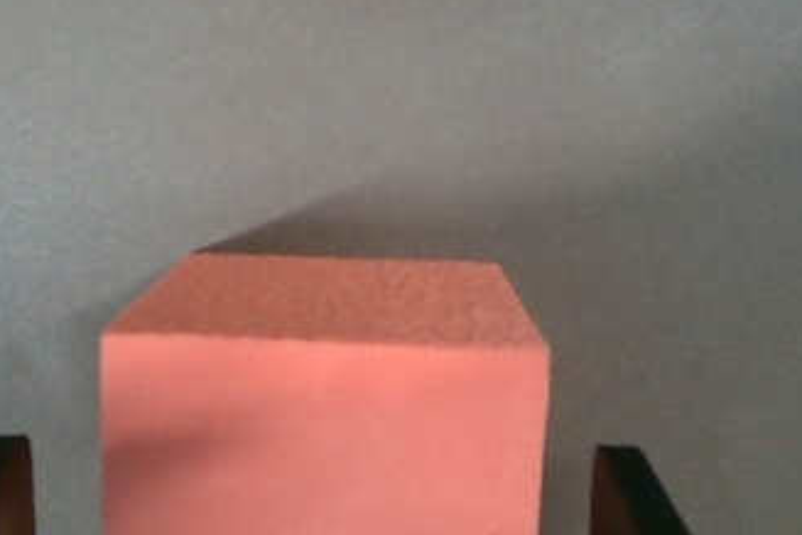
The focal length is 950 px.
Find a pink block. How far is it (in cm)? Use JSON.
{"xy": [324, 425], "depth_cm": 12.6}
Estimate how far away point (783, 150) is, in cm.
18.2
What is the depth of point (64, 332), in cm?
18.7
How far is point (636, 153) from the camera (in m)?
0.183
